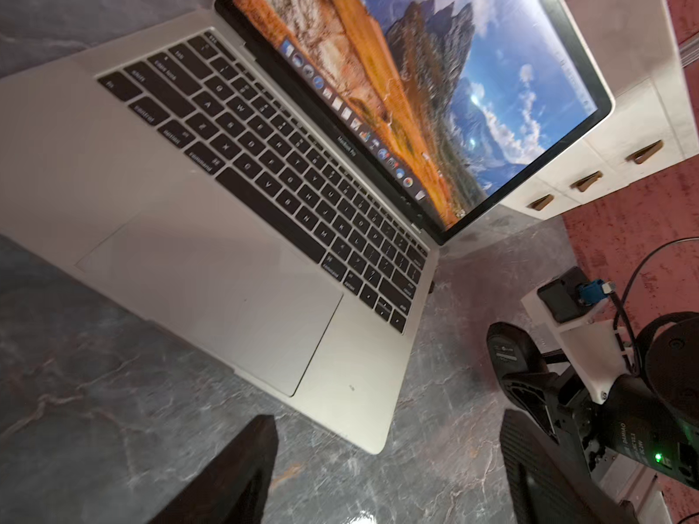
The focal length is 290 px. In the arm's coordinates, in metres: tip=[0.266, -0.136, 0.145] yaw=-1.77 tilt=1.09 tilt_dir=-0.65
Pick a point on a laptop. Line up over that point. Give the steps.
Laptop: pixel (245, 164)
Where the gripper would land: (260, 422)
Offset right in the picture ~ -0.043 m
Offset up in the picture ~ 0.166 m
Picture right, in the arm's axes = (cos(yaw), sin(yaw)) = (cos(-1.77), sin(-1.77)) = (-0.198, -0.980)
Picture up, in the arm's axes = (-sin(yaw), cos(yaw)) = (0.980, -0.198)
Move = offset right * picture right + offset up * picture up = -0.043 * (-0.198, -0.980) + 0.166 * (0.980, -0.198) = (0.171, 0.009) m
Goal = tip + move = (0.266, -0.136) + (0.171, 0.009) = (0.437, -0.127) m
Length of the move = sqrt(0.171**2 + 0.009**2) = 0.171 m
Lined up already (within 0.02 m)? 0.171 >= 0.02, so no
